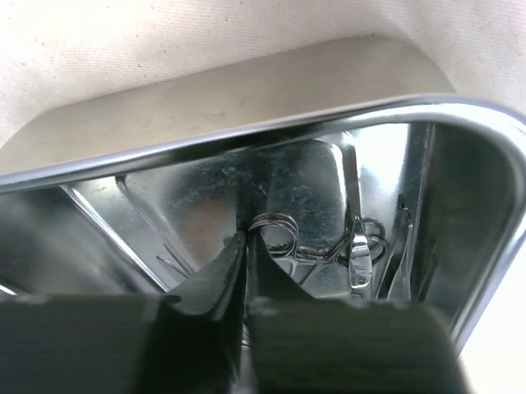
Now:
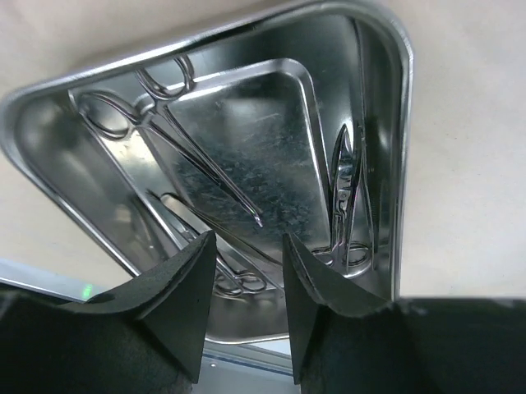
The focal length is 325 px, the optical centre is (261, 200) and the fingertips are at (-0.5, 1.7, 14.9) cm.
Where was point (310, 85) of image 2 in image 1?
[353, 158]
